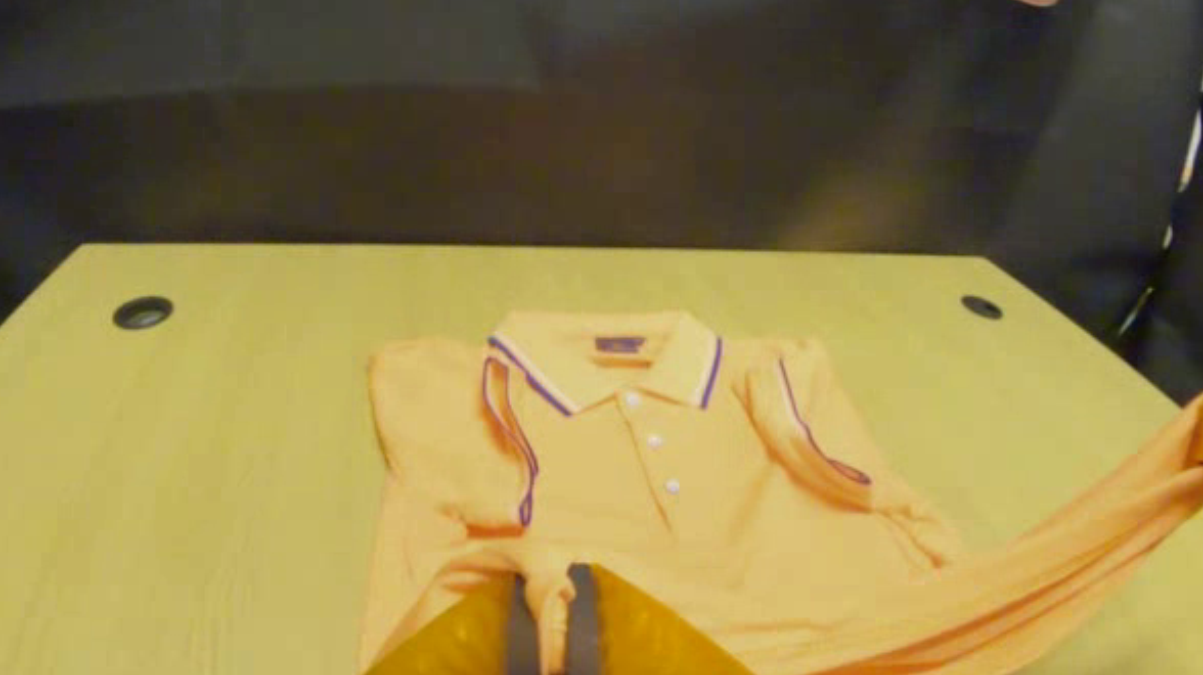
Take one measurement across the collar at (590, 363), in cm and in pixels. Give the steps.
Real size ~ 15.6 cm
Opposite edges: (512, 363), (721, 363)
Apparent size = 721 - 512 = 209 px
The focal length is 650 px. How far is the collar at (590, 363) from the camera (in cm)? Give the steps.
Depth = focal length * real size / apparent size = 650 * 15.6 / 209 = 48.5 cm
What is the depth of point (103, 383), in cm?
39.7
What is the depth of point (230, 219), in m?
0.612
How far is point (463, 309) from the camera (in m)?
0.543
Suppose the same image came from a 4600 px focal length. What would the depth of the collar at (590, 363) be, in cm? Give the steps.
Depth = focal length * real size / apparent size = 4600 * 15.6 / 209 = 343.3 cm
